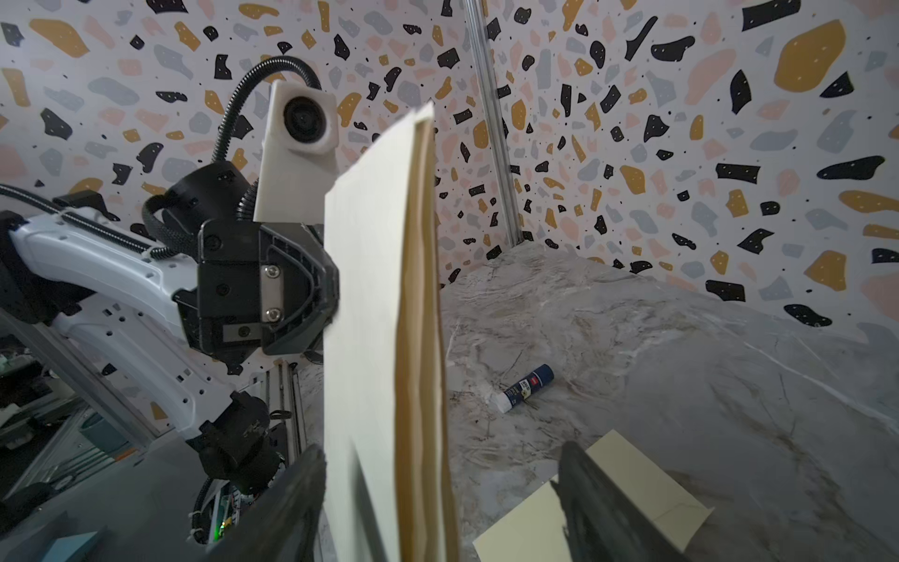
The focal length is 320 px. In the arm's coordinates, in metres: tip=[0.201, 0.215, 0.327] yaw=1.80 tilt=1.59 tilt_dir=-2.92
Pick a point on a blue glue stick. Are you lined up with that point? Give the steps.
Blue glue stick: pixel (541, 375)
Where the gripper would land, going straight down: (438, 458)
Gap right in the image ≈ 0.090 m
Gap up in the image ≈ 0.314 m
Image right, in the arm's axes = (cos(yaw), sin(yaw)) = (cos(1.80), sin(1.80)) = (-0.227, 0.974)
Image up, in the arm's axes = (-sin(yaw), cos(yaw)) = (-0.974, -0.227)
Move = gap right · image right + gap up · image up = 0.090 · (-0.227, 0.974) + 0.314 · (-0.974, -0.227) = (-0.326, 0.016) m
Target = tip + move = (0.201, 0.215) + (-0.326, 0.016) = (-0.125, 0.231) m
Length of the move = √((-0.326)² + 0.016²) = 0.326 m
Lined up (within 0.02 m)? 0.326 ≥ 0.02, so no
